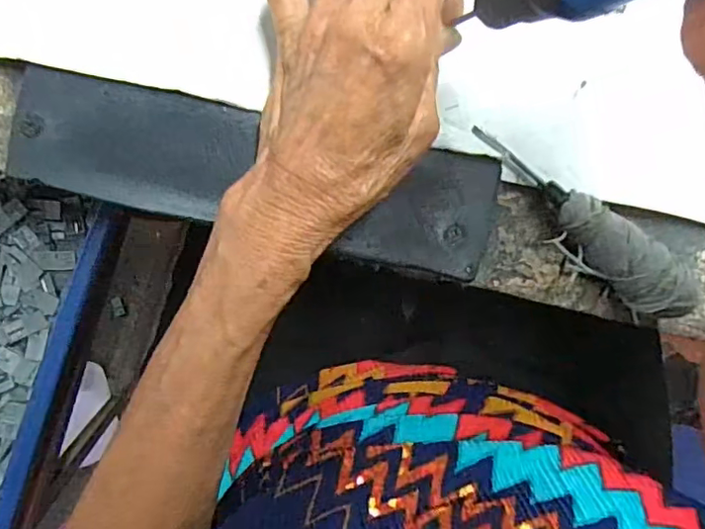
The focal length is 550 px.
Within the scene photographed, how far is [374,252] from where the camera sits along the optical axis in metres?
0.252

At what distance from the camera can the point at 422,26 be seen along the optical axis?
185 millimetres

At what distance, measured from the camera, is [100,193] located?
8.75 inches

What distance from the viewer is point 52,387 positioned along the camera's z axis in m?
0.334

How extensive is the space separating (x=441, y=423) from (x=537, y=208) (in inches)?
4.62

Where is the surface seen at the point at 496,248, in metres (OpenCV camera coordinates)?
(0.067, -0.008, 0.273)

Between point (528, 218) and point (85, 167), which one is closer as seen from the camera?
point (85, 167)

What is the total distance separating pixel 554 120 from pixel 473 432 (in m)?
0.159

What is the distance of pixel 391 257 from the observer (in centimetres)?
25.4

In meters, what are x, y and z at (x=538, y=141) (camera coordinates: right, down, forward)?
(0.088, -0.060, 0.277)

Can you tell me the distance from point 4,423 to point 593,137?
16.34 inches

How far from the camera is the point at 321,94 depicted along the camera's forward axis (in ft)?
0.639

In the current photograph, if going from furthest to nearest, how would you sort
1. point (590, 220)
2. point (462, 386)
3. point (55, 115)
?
point (462, 386) → point (590, 220) → point (55, 115)

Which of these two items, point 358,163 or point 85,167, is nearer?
point 358,163

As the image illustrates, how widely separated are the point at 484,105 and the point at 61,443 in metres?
0.327

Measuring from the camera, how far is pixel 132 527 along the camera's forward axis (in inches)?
8.19

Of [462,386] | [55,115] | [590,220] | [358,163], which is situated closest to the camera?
[358,163]

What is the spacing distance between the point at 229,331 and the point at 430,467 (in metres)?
0.115

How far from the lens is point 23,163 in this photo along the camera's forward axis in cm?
21.9

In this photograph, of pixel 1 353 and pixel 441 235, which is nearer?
pixel 441 235

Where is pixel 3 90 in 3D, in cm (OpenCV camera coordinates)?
(-15.5, -7.8, 22.6)

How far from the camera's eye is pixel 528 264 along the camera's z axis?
27.7 cm

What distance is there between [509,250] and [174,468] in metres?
0.178
